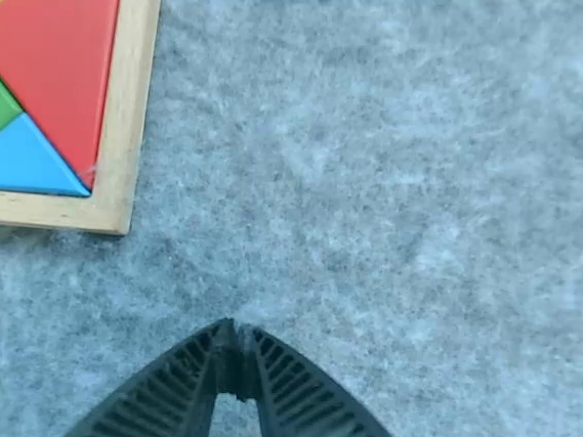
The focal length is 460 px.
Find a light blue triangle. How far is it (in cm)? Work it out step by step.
Position in the image: (19, 159)
Edge pixels: (14, 190), (20, 115)
Apparent span = √((20 - 14)² + (190 - 115)²) = 75 px
Actual span ≈ 2.3 cm
Distance = focal length × actual span / apparent span = 460 × 2.3 / 75 = 14.1 cm
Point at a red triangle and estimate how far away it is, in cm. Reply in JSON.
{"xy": [50, 73], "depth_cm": 14.1}
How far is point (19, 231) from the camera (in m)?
0.14
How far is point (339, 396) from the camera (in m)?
0.10
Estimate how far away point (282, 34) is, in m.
0.15
